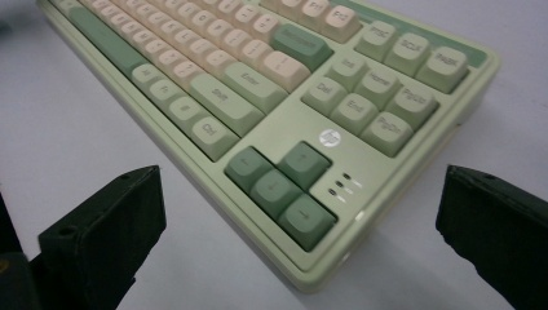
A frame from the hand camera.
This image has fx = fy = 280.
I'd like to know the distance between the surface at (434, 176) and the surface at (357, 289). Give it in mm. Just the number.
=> 72
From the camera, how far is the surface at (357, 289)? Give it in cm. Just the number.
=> 12.4
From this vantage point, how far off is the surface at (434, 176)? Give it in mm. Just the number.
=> 147
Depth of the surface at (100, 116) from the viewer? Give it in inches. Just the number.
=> 8.1
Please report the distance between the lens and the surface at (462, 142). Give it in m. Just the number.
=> 0.155
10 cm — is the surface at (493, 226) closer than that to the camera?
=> yes
